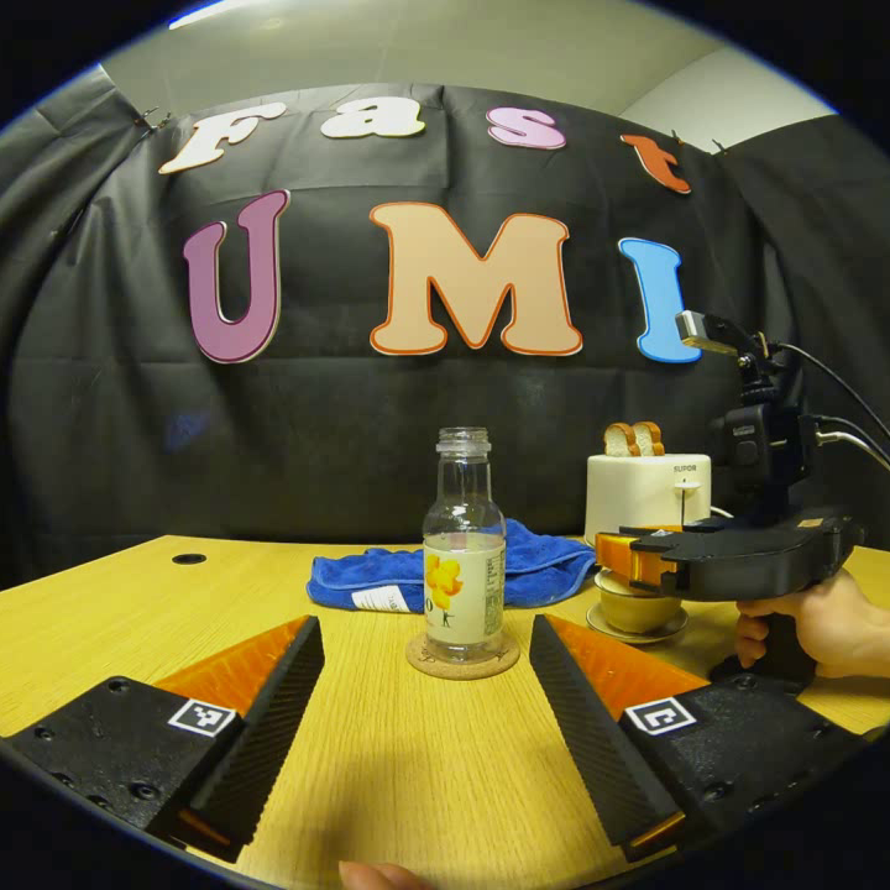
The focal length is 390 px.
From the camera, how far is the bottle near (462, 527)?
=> roughly 25.6 cm
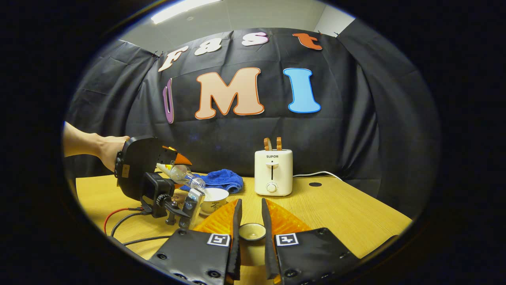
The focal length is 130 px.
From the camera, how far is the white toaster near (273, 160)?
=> roughly 38.1 cm
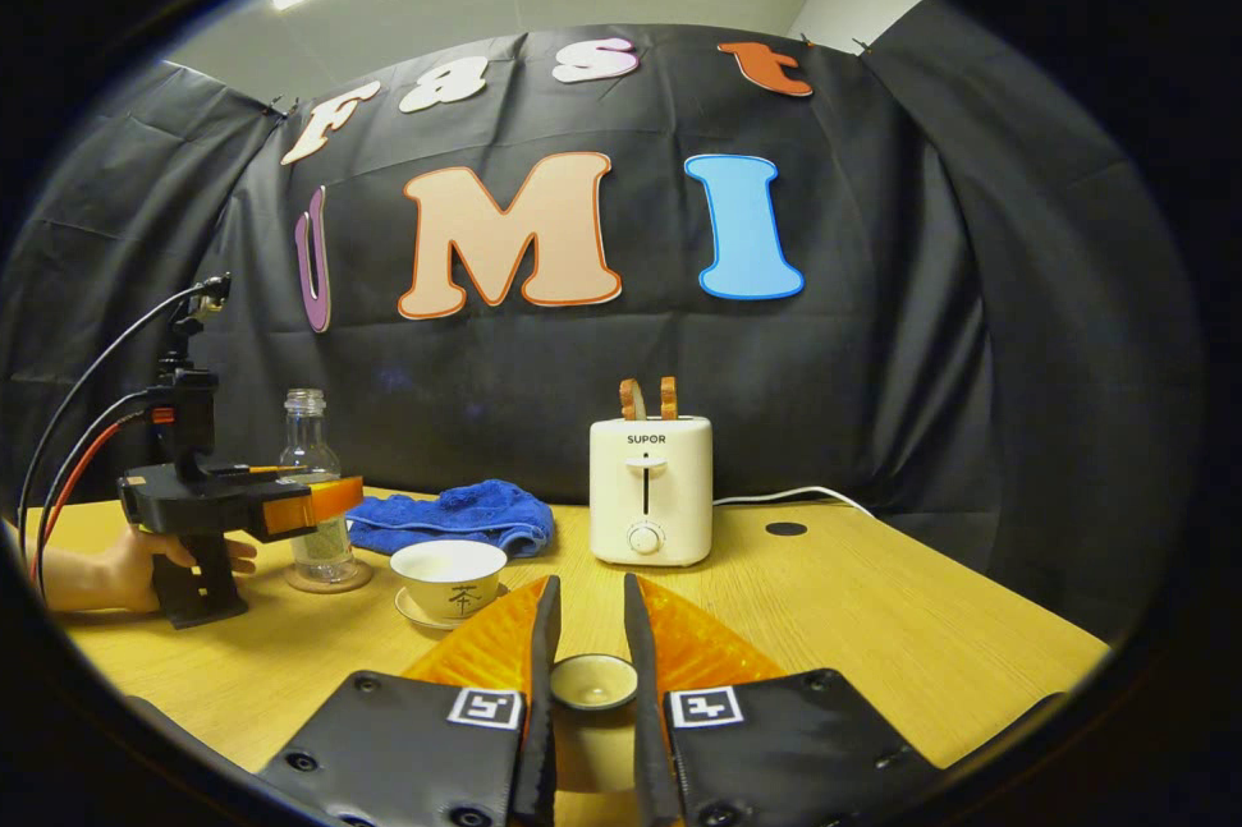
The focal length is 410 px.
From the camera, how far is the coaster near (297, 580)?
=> roughly 28.4 cm
